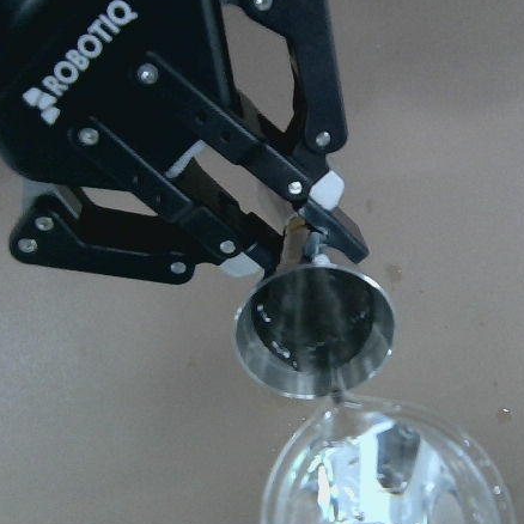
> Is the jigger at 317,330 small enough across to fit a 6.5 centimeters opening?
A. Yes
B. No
A
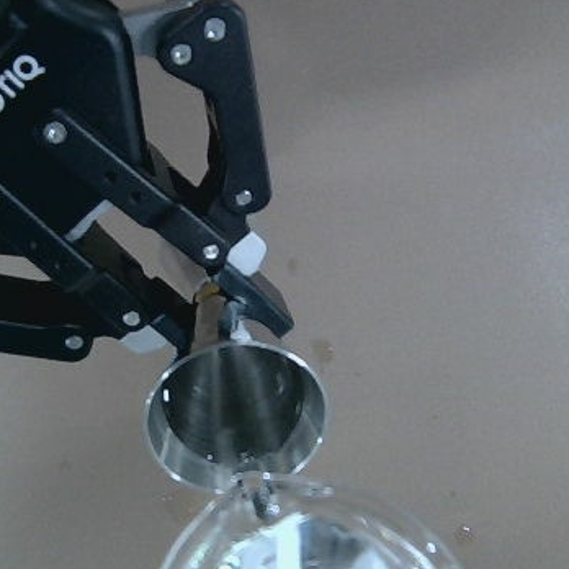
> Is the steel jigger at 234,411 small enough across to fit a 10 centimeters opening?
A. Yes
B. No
A
